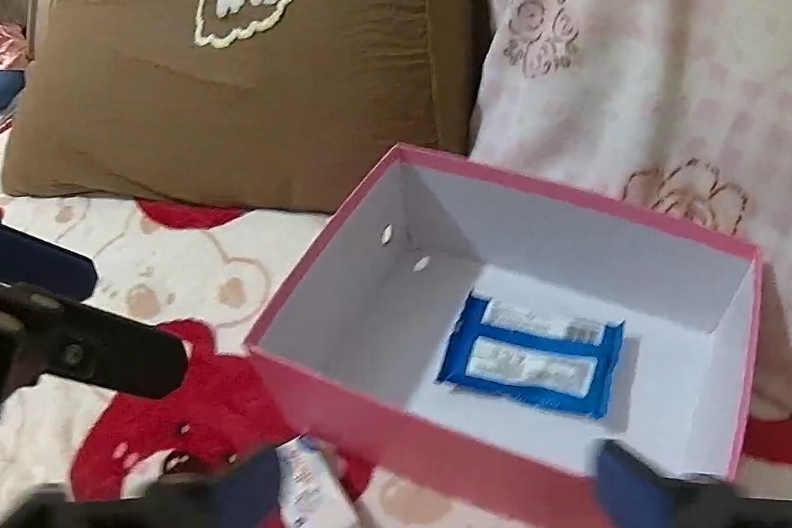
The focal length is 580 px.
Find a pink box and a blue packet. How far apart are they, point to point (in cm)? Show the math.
Pink box: at (348, 344), depth ≈ 44.4 cm
Blue packet: at (550, 362), depth ≈ 40.2 cm
Offset across the image ≈ 14.9 cm
Depth offset = 44.4 - 40.2 = 4.2 cm
Straight-line distance = √(offset across the image² + depth offset²) = √(14.9² + 4.2²) = 15.5 cm
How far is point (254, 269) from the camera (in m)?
0.50
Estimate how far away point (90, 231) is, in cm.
55.1
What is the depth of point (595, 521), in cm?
29.8
